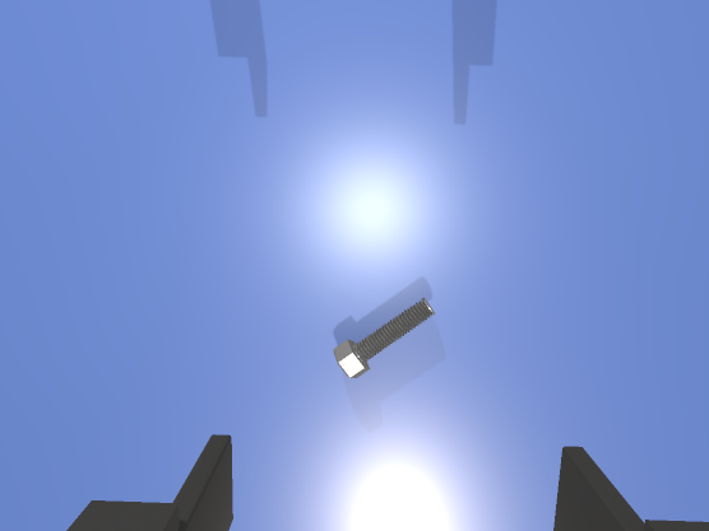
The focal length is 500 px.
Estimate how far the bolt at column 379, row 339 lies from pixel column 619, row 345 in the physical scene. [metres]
My estimate is 0.115m.
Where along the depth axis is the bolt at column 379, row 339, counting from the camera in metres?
0.228m, roughly.
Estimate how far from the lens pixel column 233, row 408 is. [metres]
Approximately 0.248m.
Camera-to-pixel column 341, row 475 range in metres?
Around 0.253m.
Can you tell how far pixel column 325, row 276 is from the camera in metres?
It's 0.235m away.
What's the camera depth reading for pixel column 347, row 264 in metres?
Looks like 0.233m.
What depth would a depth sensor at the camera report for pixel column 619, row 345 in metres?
Close to 0.236m.
